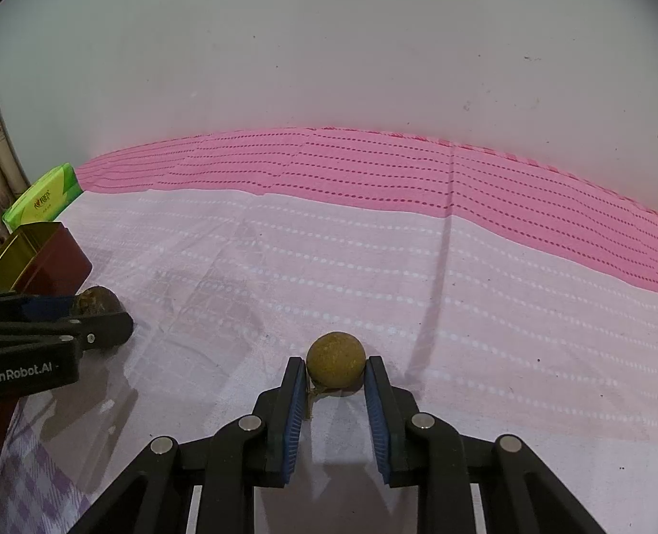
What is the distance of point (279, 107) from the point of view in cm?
32.4

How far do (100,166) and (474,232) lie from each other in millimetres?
593

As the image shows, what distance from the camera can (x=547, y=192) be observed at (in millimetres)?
214

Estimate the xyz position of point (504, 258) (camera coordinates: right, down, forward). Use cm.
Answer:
(11.2, -0.7, 16.4)

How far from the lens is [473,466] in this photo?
0.192ft

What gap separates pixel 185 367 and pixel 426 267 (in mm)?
142

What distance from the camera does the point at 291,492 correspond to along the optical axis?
0.09 metres

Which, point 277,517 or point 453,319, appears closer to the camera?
point 277,517

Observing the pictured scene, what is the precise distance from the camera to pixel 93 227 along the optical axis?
0.814 feet

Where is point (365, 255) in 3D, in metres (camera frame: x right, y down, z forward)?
(0.022, -0.007, 0.175)

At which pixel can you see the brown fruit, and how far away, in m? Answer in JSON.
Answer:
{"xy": [96, 300], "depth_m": 0.141}

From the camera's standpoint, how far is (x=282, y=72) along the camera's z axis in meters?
0.29

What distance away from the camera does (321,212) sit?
0.21 m

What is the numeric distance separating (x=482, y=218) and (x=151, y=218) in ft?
0.91

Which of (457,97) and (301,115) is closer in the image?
(457,97)

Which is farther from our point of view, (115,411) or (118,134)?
(118,134)

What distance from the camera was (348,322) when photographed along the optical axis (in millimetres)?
143

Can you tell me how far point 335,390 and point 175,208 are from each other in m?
0.22

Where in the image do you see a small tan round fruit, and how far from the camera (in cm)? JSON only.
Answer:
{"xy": [336, 360], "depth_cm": 10.9}
